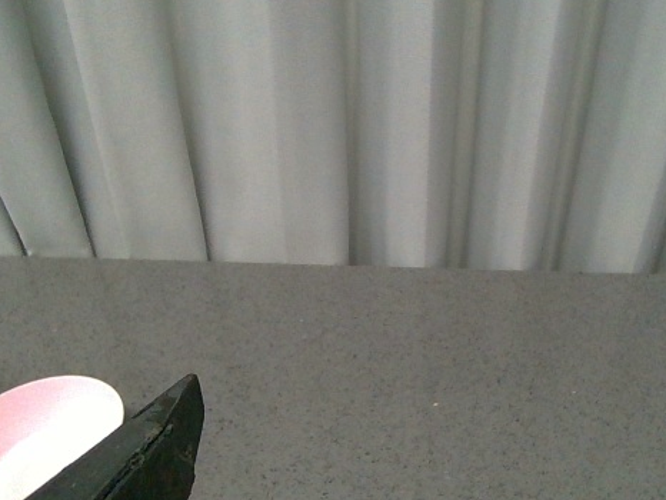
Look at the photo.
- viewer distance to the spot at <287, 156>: 63.4 centimetres
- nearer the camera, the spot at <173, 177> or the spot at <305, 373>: The spot at <305, 373>
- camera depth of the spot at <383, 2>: 56.0 centimetres
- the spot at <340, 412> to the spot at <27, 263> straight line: 47.0 centimetres
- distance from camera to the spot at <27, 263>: 73.0 centimetres
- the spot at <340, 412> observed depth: 48.4 centimetres
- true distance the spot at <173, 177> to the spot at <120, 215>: 8.3 centimetres
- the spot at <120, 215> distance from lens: 68.3 centimetres
